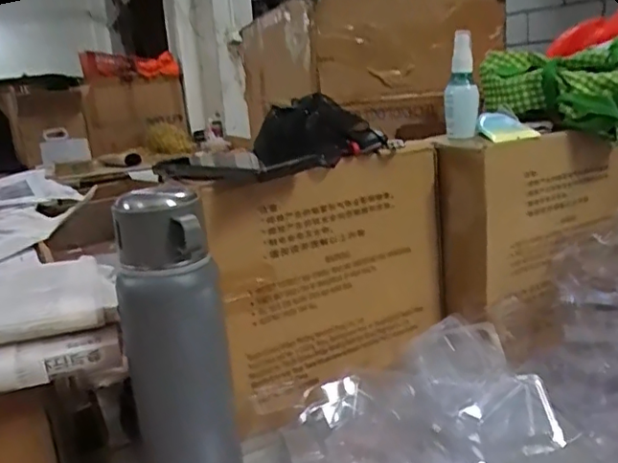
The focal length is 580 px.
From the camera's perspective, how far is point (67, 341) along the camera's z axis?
513 mm

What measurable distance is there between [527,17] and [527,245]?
1511 millimetres

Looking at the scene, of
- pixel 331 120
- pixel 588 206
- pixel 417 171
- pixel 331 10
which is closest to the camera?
pixel 331 120

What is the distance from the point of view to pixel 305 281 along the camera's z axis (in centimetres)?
61.5

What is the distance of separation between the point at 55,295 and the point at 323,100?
0.313 m

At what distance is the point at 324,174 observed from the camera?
593mm

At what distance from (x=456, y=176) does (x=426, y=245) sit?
8.8 cm

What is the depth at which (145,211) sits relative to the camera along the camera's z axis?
1.522ft

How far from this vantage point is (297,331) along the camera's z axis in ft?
2.049

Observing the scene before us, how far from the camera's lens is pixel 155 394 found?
21.36 inches

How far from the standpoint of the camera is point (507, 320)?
67.1 cm

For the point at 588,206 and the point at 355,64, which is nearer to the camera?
the point at 588,206

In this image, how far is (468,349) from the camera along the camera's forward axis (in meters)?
0.609

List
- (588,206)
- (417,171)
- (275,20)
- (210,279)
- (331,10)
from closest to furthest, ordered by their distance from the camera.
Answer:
(210,279)
(417,171)
(588,206)
(331,10)
(275,20)

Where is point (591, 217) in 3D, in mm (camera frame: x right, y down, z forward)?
(360, -18, 722)

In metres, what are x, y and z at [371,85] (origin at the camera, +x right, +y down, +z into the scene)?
(0.098, -0.231, 0.919)

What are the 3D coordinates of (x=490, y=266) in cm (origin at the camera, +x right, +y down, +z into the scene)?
(20.4, 3.9, 64.6)

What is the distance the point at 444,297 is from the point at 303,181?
0.809 ft

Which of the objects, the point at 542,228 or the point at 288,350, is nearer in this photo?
the point at 288,350

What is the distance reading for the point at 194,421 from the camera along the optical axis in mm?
524

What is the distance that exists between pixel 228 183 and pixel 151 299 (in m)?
0.142

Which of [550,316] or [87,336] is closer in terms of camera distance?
[87,336]
